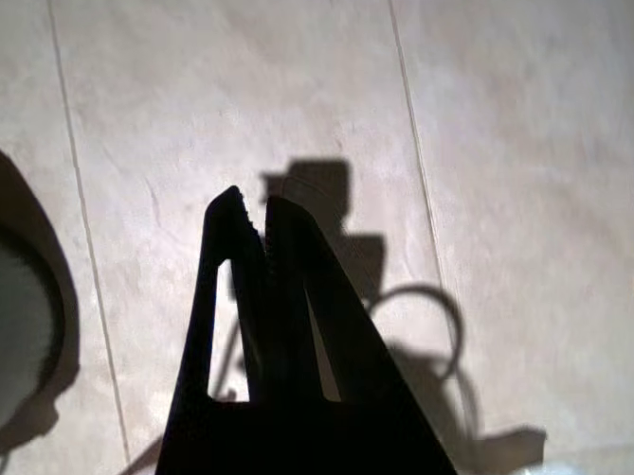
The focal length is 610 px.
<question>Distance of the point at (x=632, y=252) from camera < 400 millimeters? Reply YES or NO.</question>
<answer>NO</answer>
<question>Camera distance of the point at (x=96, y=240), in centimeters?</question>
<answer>About 53.8 centimeters</answer>
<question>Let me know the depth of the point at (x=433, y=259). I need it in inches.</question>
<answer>About 21.7 inches</answer>
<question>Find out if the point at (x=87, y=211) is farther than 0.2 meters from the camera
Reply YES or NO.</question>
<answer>YES</answer>
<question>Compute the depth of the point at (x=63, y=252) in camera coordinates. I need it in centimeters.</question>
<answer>About 53.7 centimeters</answer>
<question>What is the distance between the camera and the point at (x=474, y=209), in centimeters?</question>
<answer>About 55.1 centimeters</answer>
